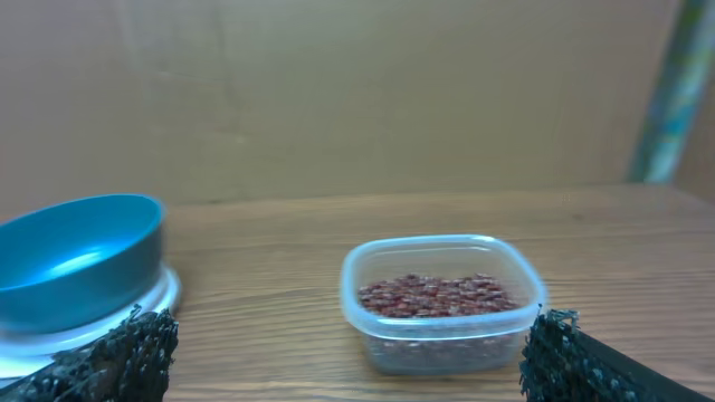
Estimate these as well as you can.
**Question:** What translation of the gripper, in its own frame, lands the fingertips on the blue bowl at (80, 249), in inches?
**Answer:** Left 12.0 inches, then down 5.7 inches, then forward 10.5 inches

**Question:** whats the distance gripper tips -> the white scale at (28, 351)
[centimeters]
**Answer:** 35.1 centimeters

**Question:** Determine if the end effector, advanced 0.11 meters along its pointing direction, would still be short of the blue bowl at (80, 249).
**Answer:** Yes

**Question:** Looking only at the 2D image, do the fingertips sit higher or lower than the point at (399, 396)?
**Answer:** Higher

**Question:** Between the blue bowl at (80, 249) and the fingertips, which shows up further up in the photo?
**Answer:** The blue bowl at (80, 249)

